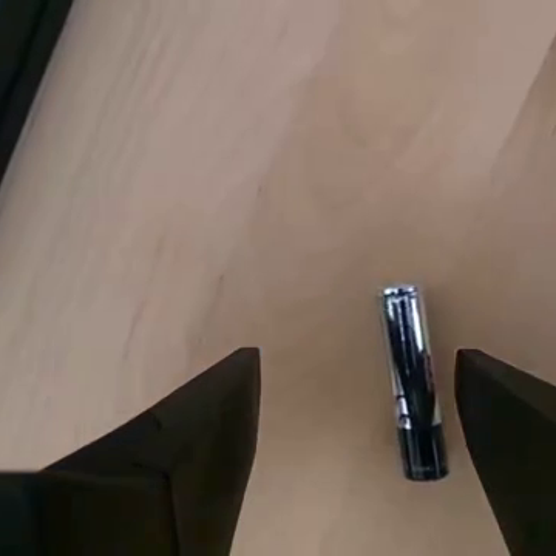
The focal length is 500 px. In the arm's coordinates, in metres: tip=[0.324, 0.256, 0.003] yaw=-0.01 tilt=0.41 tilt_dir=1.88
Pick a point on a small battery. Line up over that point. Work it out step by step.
Small battery: pixel (402, 301)
Spot straight below the gripper: (369, 367)
Error right in the picture ≈ 0.008 m
Error up in the picture ≈ 0.015 m
Picture right, in the arm's axes = (cos(yaw), sin(yaw)) = (cos(-0.01), sin(-0.01)) = (1.000, -0.010)
Picture up, in the arm's axes = (-sin(yaw), cos(yaw)) = (0.010, 1.000)
Move = error right * picture right + error up * picture up = 0.008 * (1.000, -0.010) + 0.015 * (0.010, 1.000) = (0.008, 0.015) m
New position = tip + move = (0.324, 0.256) + (0.008, 0.015) = (0.332, 0.271) m
Distance to move = sqrt(0.008^2 + 0.015^2) = 0.017 m
Lined up already (within 0.02 m)? 0.017 < 0.02, so yes
